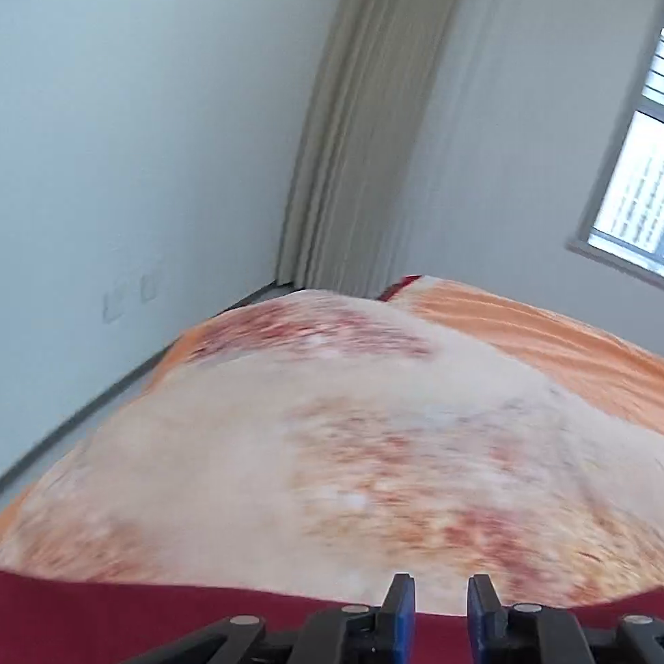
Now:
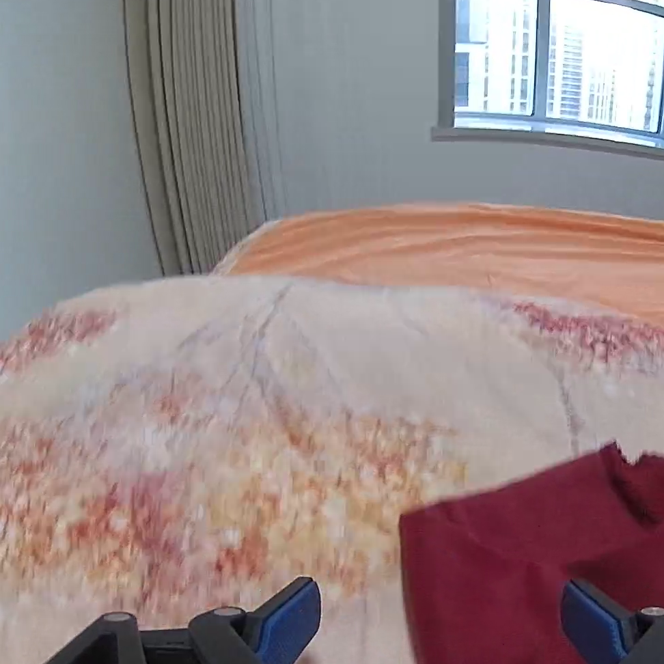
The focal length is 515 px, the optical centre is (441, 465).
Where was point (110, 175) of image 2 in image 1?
[271, 158]
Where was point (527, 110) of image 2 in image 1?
[650, 248]
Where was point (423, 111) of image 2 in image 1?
[565, 221]
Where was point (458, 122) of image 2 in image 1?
[592, 240]
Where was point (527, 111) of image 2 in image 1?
[649, 248]
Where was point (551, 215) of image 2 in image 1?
out of view
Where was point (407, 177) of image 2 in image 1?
[530, 273]
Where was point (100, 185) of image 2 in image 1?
[260, 163]
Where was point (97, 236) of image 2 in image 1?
[240, 209]
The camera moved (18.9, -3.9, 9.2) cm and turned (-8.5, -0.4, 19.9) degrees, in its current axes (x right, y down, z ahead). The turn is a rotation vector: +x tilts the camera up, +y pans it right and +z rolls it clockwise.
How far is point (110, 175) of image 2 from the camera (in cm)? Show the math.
Match in image 1: (271, 158)
Lens distortion: too large to triangulate
Depth by eye ≈ 141.0 cm
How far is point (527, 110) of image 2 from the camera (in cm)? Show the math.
Match in image 1: (650, 248)
Lens distortion: too large to triangulate
Depth by eye ≈ 228.3 cm
